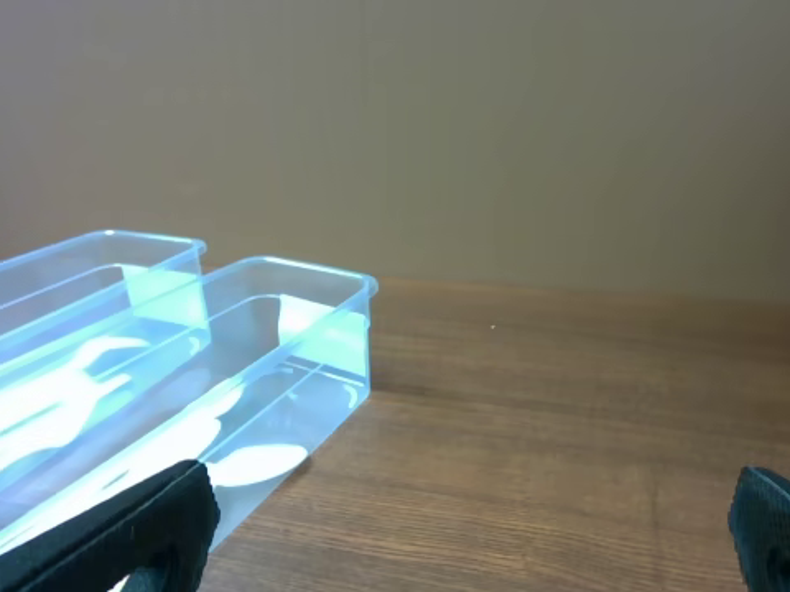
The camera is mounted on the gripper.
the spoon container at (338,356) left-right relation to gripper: left
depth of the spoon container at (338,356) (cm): 39.0
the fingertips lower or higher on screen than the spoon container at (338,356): lower
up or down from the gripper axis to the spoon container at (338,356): down
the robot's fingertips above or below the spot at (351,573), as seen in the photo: above
